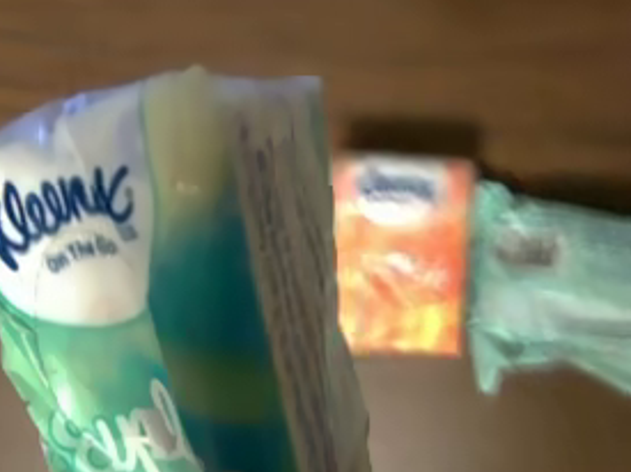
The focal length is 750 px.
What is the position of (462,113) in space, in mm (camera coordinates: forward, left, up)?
(303, -57, 47)

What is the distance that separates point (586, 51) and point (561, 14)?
0.055ft

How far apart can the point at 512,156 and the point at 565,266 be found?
51 mm

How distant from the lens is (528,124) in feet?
0.991

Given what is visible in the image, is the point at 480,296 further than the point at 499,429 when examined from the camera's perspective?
No

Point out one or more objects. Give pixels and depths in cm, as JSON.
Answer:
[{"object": "pale green pouch", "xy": [616, 317], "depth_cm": 27.8}]

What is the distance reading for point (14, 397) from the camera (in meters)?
0.331

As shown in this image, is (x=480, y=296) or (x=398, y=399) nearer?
(x=480, y=296)

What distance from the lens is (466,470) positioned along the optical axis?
0.324 m

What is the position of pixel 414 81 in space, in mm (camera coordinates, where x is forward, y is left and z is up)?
(302, -38, 60)

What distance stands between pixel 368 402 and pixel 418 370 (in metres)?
0.026

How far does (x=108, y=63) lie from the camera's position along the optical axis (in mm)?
306

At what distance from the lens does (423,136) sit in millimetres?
305

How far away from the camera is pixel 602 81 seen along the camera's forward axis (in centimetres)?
29.9

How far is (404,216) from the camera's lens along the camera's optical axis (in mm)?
285

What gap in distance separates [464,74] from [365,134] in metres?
0.044

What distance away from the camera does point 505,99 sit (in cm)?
30.1
